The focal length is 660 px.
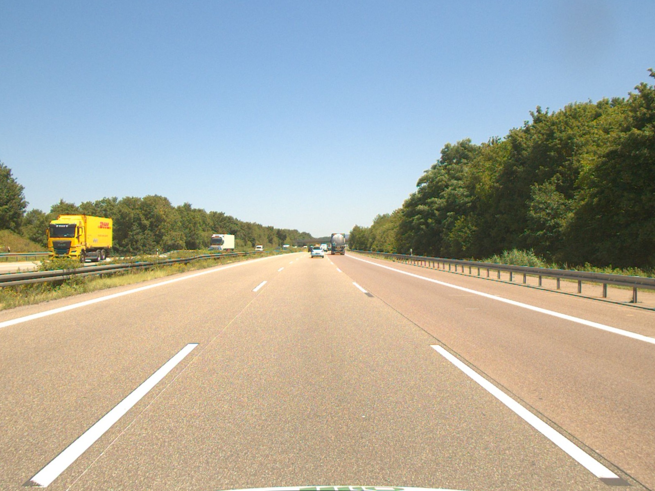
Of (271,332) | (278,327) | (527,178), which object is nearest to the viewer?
(271,332)

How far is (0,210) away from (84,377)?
7885 cm

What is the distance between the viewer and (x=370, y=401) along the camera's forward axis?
262 inches

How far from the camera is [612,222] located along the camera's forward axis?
39267mm

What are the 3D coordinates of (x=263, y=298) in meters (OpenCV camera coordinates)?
(-1.88, 1.48, 19.29)

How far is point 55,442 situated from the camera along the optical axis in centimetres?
509

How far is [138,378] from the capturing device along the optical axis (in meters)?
7.59

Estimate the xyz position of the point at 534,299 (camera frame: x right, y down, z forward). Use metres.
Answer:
(6.24, 1.56, 20.09)

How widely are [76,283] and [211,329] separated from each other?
12.0 metres

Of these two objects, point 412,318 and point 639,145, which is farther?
point 639,145

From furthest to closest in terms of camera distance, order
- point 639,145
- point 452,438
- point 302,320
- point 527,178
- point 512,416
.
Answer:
point 527,178 > point 639,145 > point 302,320 > point 512,416 > point 452,438

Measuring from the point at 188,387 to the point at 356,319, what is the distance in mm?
7274

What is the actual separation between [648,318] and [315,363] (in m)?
9.75

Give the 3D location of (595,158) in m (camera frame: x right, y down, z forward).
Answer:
(17.26, -5.36, 42.83)

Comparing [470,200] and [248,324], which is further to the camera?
[470,200]

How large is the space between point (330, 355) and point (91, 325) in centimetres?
541

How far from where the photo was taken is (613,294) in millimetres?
22464

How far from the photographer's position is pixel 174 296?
19969mm

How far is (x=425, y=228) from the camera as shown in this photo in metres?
78.9

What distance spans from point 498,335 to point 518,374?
3.76 meters

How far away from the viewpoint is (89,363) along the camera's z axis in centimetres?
844

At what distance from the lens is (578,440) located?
5402 millimetres
